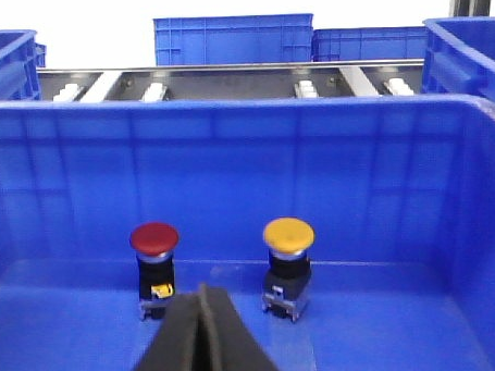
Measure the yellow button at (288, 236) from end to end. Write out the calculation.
Actual size ≈ 3.8 cm
Edges: (263, 236), (314, 236)
Size in the image = 314 − 263 = 51 px
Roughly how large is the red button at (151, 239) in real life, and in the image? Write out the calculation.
Actual size ≈ 3.7 cm
Edges: (132, 246), (176, 231)
Size in the image = √((176 − 132)² + (246 − 231)²) = 46 px
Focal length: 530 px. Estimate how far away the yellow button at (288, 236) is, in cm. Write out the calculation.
Depth = focal length × actual size / size in the image = 530 × 3.8 / 51 = 39.5 cm
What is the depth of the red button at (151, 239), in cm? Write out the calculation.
Depth = focal length × actual size / size in the image = 530 × 3.7 / 46 = 42.6 cm
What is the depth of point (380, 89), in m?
1.09
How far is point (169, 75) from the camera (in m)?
1.12
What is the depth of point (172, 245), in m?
0.42
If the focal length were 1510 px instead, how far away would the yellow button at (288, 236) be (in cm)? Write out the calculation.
Depth = focal length × actual size / size in the image = 1510 × 3.8 / 51 = 112.5 cm
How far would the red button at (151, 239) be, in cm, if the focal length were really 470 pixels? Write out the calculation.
Depth = focal length × actual size / size in the image = 470 × 3.7 / 46 = 37.8 cm
